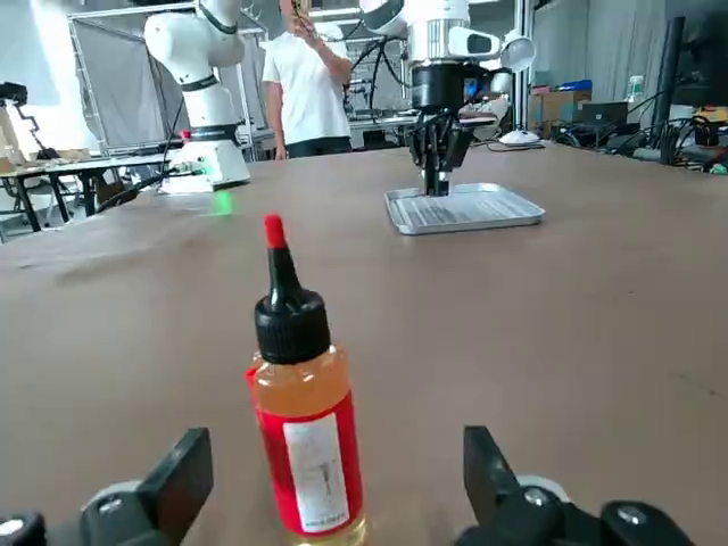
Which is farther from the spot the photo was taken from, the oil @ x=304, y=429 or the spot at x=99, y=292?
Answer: Probably the spot at x=99, y=292.
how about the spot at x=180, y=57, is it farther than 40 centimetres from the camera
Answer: yes
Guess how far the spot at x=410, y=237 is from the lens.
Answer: 55.6 centimetres.
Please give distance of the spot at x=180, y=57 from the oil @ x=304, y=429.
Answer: Somewhere around 106.6 centimetres.
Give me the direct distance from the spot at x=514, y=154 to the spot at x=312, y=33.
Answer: Approximately 140.8 centimetres.
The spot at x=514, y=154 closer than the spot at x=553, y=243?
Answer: no
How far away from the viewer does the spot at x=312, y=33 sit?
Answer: Depth: 216.6 centimetres.
